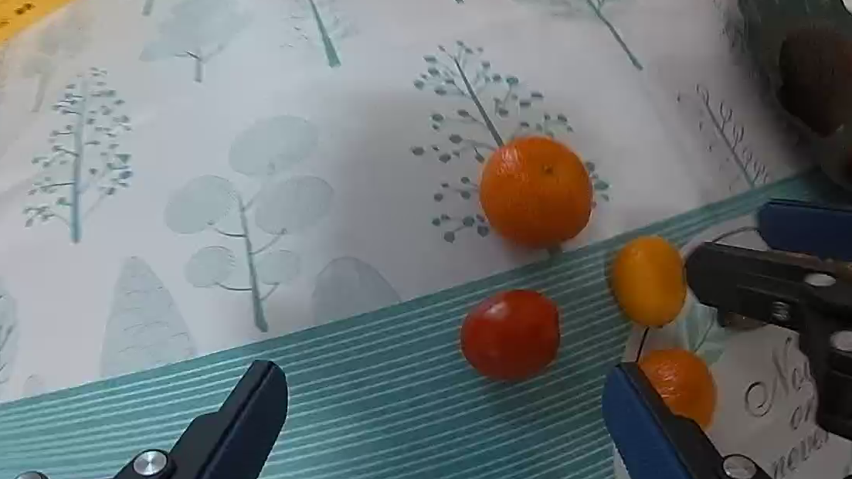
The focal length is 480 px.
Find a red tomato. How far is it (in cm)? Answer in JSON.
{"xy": [510, 334], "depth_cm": 16.2}
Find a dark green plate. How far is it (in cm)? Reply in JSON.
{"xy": [772, 3], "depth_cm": 25.6}
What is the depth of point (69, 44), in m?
0.252
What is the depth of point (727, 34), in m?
0.263
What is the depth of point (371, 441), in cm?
17.2
